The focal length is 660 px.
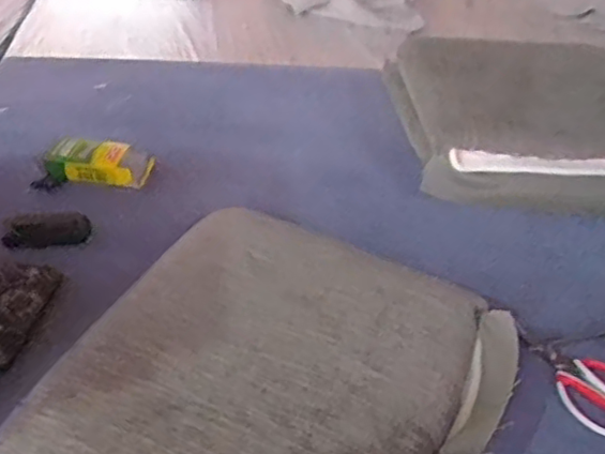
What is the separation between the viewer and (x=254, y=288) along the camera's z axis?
29.69 inches

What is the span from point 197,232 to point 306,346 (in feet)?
0.716

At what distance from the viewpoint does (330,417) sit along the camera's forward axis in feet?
2.080

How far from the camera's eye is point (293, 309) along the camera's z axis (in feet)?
2.413

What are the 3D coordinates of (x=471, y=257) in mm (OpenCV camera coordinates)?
(273, 49, 1051)

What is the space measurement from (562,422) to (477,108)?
0.534 meters

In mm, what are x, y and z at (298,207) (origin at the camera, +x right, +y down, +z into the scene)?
(-7, -31, 1048)

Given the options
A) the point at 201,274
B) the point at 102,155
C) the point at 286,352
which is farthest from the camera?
the point at 102,155

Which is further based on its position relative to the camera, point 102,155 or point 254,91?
point 254,91

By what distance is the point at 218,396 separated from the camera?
25.21 inches

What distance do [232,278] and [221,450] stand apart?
219mm

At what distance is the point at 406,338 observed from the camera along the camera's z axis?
0.719 metres

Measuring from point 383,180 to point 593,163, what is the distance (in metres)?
0.331

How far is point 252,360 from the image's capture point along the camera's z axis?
26.73 inches

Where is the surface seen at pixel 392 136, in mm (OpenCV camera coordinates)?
(164, -165, 1196)

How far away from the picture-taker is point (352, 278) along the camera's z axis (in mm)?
781

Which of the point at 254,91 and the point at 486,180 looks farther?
the point at 254,91

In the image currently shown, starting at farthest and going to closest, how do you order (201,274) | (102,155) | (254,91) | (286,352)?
(254,91) > (102,155) > (201,274) > (286,352)

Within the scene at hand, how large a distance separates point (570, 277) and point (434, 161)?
0.301 meters

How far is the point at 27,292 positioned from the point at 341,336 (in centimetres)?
38.1

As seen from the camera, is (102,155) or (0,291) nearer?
(0,291)

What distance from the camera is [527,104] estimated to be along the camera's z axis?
3.466ft

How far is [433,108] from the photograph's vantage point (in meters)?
1.050
